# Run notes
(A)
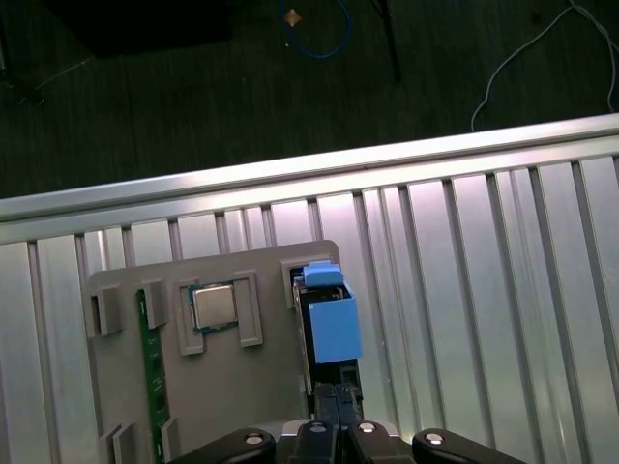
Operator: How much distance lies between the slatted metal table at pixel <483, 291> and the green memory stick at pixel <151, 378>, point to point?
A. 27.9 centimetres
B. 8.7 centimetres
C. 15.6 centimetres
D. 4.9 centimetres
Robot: A
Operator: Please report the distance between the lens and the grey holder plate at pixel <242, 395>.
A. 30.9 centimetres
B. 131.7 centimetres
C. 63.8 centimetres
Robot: A
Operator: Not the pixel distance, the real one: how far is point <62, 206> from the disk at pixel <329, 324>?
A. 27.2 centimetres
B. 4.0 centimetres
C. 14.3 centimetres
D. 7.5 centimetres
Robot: A
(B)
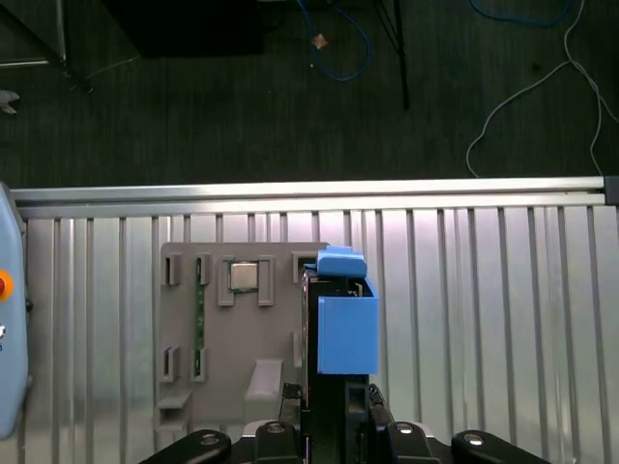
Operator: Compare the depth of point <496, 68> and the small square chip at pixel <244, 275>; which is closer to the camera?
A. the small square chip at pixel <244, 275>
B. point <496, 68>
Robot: A
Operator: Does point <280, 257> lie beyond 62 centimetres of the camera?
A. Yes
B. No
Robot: B
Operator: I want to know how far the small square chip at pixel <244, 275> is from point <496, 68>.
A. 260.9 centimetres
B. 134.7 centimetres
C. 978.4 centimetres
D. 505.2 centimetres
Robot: B
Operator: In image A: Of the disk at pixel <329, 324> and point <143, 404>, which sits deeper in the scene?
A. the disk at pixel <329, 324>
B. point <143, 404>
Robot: B
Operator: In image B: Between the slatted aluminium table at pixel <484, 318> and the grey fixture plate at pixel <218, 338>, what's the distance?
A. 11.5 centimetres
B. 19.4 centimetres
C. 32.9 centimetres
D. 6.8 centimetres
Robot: C
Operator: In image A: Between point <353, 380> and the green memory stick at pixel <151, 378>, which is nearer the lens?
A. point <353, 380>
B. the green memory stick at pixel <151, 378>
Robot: A
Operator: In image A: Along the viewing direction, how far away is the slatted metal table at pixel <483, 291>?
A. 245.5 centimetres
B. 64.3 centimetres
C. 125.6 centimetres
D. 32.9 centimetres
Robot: D
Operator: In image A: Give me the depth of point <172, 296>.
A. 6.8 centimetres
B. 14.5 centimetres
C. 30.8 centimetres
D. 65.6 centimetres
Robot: C
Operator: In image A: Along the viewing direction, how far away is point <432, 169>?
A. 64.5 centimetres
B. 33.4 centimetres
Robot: B
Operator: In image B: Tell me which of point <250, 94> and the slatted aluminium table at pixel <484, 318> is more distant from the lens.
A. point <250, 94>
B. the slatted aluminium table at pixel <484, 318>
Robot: A
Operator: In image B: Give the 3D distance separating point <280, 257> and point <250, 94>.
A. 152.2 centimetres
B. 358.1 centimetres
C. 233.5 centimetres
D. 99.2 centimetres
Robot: D
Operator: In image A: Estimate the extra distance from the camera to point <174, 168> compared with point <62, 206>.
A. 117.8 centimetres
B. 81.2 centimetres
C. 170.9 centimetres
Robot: B
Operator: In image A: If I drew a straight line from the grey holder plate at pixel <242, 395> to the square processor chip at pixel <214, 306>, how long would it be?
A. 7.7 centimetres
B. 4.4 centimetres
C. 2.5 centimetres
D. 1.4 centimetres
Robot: A
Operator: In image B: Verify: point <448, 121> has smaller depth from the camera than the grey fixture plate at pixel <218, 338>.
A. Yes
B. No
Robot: B
